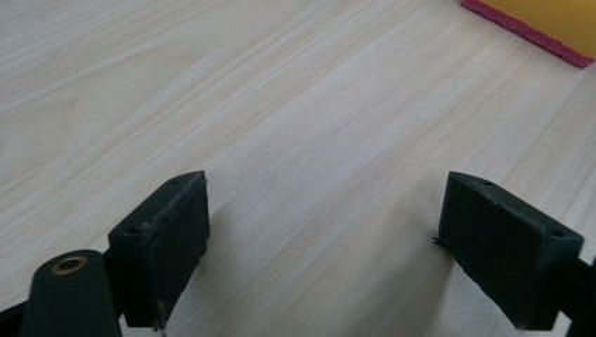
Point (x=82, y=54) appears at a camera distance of 14.9cm.
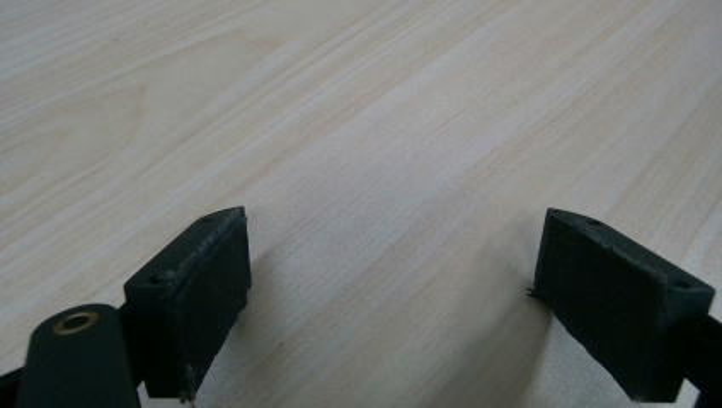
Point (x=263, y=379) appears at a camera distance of 9.8cm.
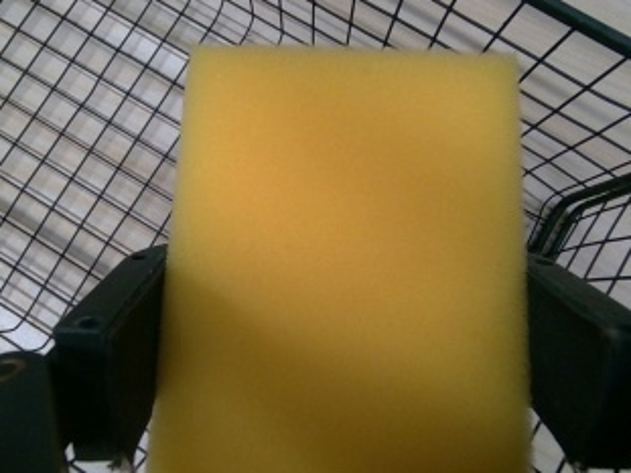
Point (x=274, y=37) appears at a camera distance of 17.3cm.
